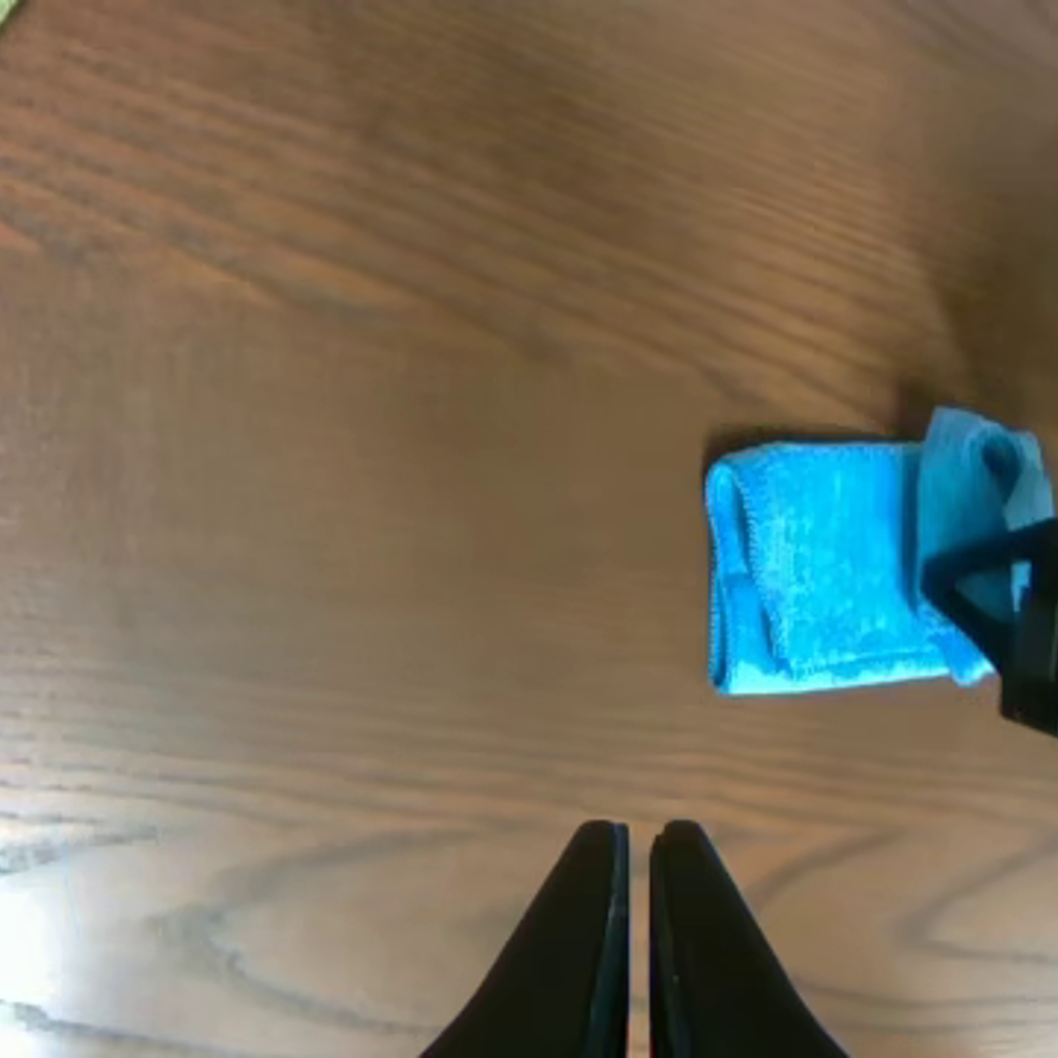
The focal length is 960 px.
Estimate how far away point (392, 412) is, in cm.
34.9
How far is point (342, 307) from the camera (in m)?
0.343
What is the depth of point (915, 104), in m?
0.451
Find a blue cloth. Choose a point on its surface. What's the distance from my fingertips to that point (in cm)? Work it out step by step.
Where the fingertips would meet: at (622, 868), depth ~ 9.5 cm
Blue cloth: at (833, 515), depth ~ 39.3 cm
Ahead = object depth - fingertip depth = 39.3 - 9.5 = 29.8 cm
Right of the fingertips ~ 8.3 cm
Down from the fingertips ~ -4.0 cm
Total distance = sqrt(ahead**2 + right**2 + down**2) = sqrt(29.8**2 + 8.3**2 + (-4.0)**2) = 31.2 cm
